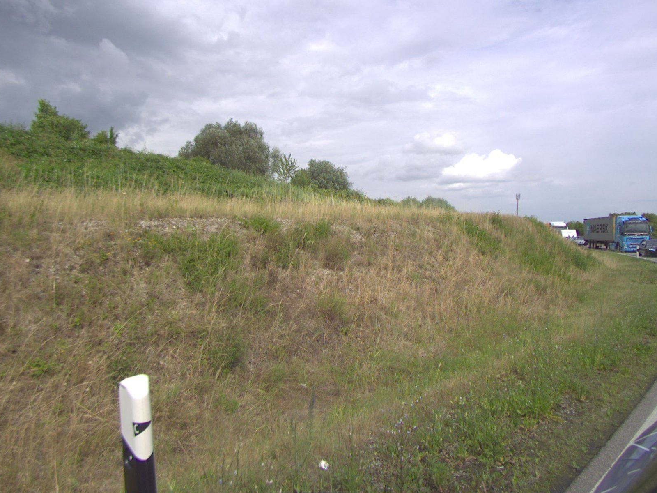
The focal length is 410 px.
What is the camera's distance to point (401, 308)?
26.7 ft

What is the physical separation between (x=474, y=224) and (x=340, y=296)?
44.1 feet

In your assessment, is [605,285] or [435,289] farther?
[605,285]

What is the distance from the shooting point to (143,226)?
6.78 m

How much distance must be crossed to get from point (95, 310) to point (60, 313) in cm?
36

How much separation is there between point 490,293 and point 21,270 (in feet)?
31.8

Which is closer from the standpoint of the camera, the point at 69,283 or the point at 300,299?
the point at 69,283

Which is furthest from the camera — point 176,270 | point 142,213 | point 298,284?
point 142,213

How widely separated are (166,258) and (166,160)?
62.0ft

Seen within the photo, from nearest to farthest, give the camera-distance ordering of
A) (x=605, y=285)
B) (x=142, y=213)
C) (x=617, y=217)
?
1. (x=142, y=213)
2. (x=605, y=285)
3. (x=617, y=217)

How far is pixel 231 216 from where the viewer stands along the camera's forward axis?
8525 millimetres

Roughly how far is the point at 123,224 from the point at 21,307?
2.14 meters

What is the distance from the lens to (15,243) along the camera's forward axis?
541 centimetres

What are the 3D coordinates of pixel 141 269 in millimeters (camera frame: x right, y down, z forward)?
(-2773, 322, 5975)

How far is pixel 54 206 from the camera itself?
6.98 meters

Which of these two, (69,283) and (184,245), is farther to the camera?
(184,245)

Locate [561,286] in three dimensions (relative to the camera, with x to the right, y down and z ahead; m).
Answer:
(7.30, 1.21, 12.98)

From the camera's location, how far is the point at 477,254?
42.9ft

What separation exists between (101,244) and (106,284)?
0.97m

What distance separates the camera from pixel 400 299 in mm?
8333

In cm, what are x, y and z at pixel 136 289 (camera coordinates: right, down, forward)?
(-263, 56, 553)

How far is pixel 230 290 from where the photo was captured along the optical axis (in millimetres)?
6185

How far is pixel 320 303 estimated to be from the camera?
683 centimetres
